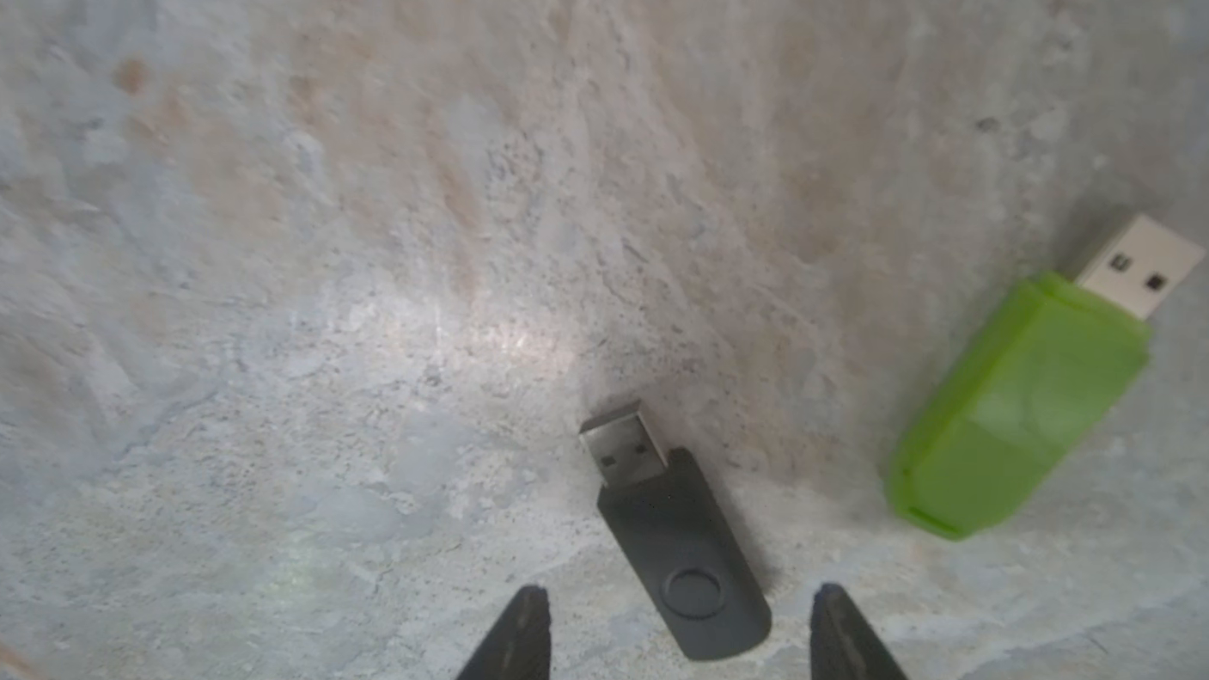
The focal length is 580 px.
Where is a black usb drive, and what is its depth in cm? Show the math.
Position in the image: (686, 559)
Edges: (610, 413), (734, 654)
Size in the image = √((734 - 610)² + (654 - 413)²) = 271 px
True size ≈ 5.4 cm
Distance = focal length · true size / size in the image = 580 · 5.4 / 271 = 11.6 cm
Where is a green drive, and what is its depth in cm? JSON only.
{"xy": [1021, 412], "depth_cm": 9.0}
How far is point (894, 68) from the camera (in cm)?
8.2
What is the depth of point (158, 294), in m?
0.102
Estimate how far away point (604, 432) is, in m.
0.105
